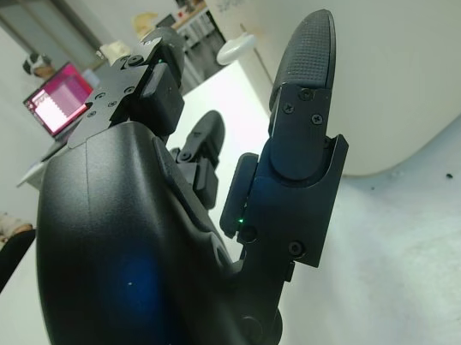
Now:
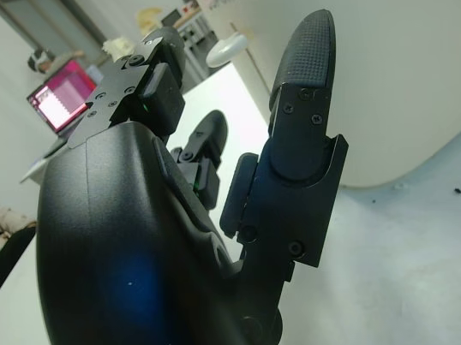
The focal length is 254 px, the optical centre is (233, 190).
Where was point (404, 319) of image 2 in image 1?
[404, 290]
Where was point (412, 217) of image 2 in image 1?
[408, 201]
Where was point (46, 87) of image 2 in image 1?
[43, 91]
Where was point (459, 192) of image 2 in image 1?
[451, 177]
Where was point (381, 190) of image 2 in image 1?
[379, 178]
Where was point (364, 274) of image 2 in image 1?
[366, 253]
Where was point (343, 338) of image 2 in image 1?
[348, 311]
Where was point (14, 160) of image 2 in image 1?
[10, 165]
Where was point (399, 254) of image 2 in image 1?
[397, 234]
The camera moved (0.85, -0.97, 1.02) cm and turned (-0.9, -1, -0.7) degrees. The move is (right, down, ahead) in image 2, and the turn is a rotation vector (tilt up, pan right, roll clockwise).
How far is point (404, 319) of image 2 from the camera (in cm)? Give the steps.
Same point in image 1: (404, 290)
Lens distortion: small
With the camera's turn undone = (404, 290) rotated by (0.9, 1, 0.7) degrees = (408, 289)
Parallax in y = 289 − 319 = -30 px
Pixels from centre = 289 − 190 = 99 px
Depth = (focal length × move down − pixels from centre × move ahead) ÷ parallax = (254 × (-0.97) − 99 × 1.02) ÷ (-30) = (-246.38 − 100.98) ÷ (-30) = -347.36 ÷ (-30) = 11.6 cm
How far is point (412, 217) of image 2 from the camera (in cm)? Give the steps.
Same point in image 1: (408, 201)
Lens distortion: small
With the camera's turn undone = (408, 201) rotated by (0.9, 1, 0.7) degrees = (414, 199)
Parallax in y = 199 − 217 = -18 px
Pixels from centre = 199 − 190 = 9 px
Depth = (focal length × move down − pixels from centre × move ahead) ÷ parallax = (254 × (-0.97) − 9 × 1.02) ÷ (-18) = (-246.38 − 9.18) ÷ (-18) = -255.56 ÷ (-18) = 14.2 cm
